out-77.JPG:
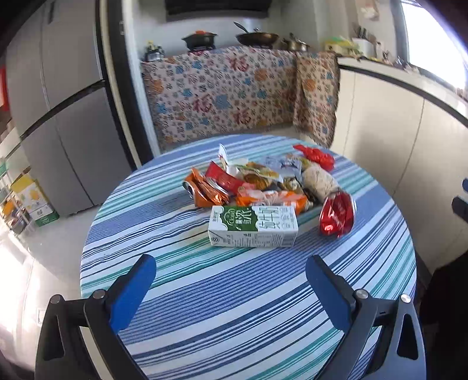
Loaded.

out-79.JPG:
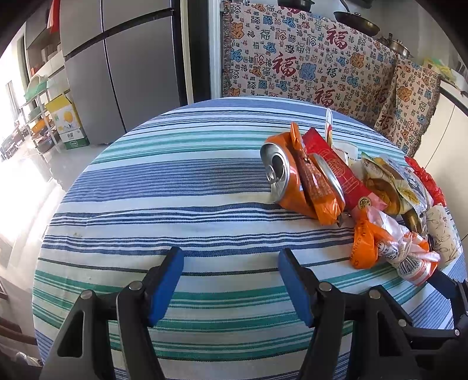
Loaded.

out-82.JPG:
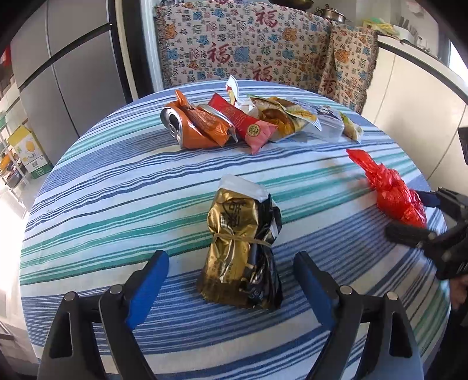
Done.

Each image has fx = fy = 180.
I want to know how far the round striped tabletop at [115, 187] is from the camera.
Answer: 14.9 centimetres
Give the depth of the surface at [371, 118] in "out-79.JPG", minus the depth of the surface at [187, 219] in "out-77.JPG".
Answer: 48.6 centimetres
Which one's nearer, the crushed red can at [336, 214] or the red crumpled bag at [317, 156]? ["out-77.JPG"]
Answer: The crushed red can
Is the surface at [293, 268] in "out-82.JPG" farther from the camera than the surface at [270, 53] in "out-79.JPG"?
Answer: No
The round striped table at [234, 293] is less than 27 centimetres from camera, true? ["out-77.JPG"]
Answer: Yes
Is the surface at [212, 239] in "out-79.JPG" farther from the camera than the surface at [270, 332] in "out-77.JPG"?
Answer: No
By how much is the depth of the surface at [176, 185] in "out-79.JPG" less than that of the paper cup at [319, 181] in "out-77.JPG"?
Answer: 13.9 centimetres
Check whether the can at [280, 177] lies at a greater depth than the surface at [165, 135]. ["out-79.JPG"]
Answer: No
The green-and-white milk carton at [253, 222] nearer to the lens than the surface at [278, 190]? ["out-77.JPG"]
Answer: Yes
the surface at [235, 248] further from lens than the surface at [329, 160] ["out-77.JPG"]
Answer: No
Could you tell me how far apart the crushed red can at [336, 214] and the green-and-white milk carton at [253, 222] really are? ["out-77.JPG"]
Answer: 12.1 centimetres
